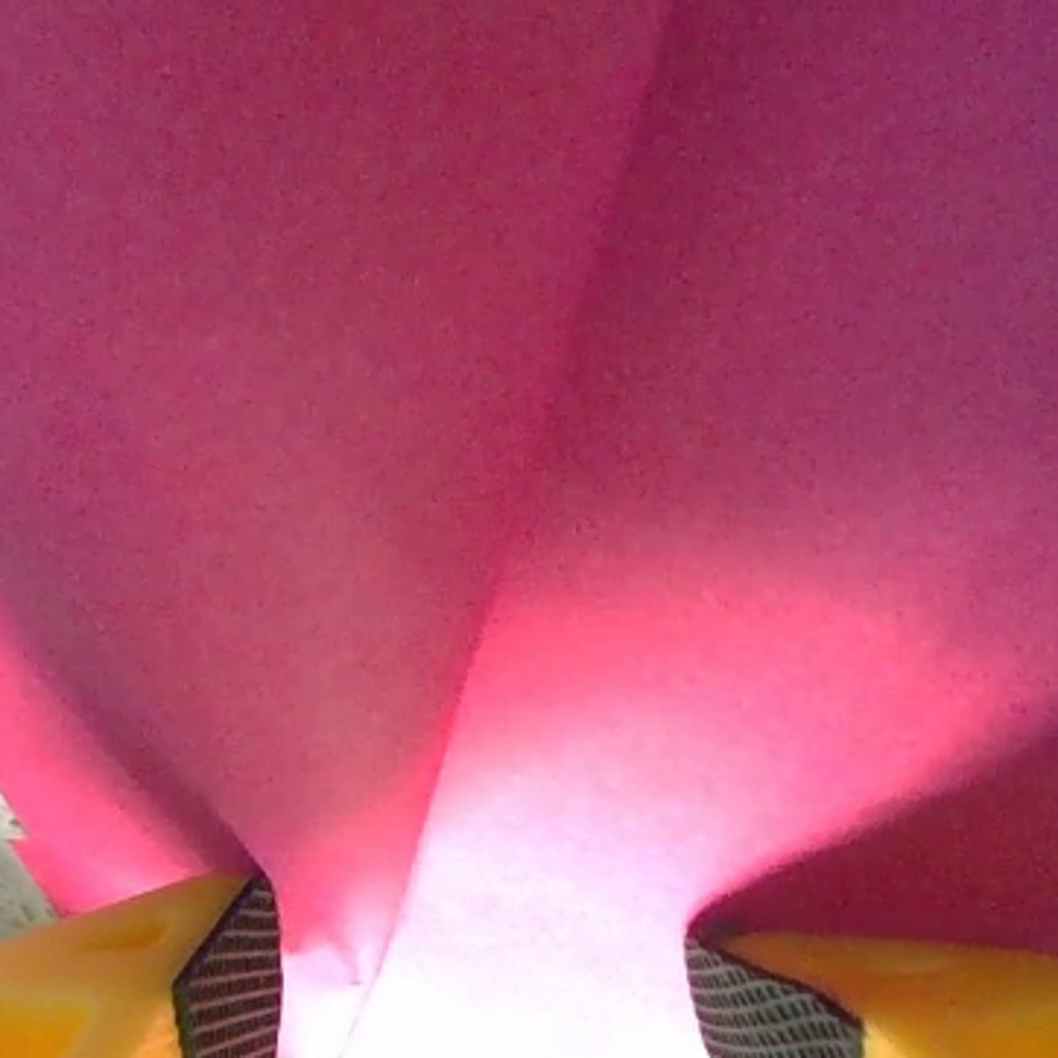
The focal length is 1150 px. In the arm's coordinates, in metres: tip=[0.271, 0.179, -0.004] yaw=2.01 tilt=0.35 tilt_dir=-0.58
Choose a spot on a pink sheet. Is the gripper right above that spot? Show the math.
Pink sheet: at (612, 369)
Spot straight below the gripper: (521, 929)
Offset right in the picture ≈ 0.006 m
Offset up in the picture ≈ 0.055 m
Picture right, in the arm's axes = (cos(yaw), sin(yaw)) = (cos(2.01), sin(2.01)) = (-0.425, 0.905)
Picture up, in the arm's axes = (-sin(yaw), cos(yaw)) = (-0.905, -0.425)
Move = offset right × picture right + offset up × picture up = 0.006 × (-0.425, 0.905) + 0.055 × (-0.905, -0.425) = (-0.052, -0.018) m
New position = tip + move = (0.271, 0.179) + (-0.052, -0.018) = (0.219, 0.161) m
Length of the move = √((-0.052)² + (-0.018)²) = 0.055 m
Lined up (within 0.02 m)? 0.055 ≥ 0.02, so no
